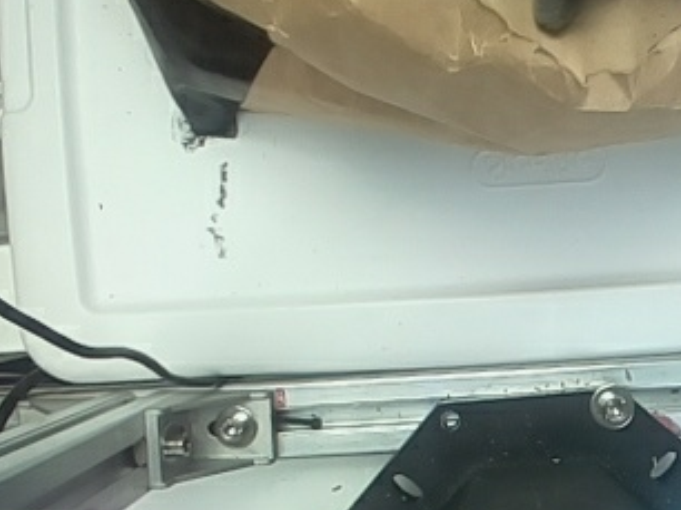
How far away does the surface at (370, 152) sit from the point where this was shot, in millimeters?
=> The surface at (370, 152) sits about 295 millimeters away.
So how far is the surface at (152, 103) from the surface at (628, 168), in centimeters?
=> roughly 19.3 centimeters
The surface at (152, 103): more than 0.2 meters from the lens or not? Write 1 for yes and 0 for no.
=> 1
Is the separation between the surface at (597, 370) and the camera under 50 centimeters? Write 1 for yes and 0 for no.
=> 1
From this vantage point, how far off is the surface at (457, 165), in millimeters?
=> Looks like 290 millimeters.
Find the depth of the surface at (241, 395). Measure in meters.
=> It's about 0.294 meters away.
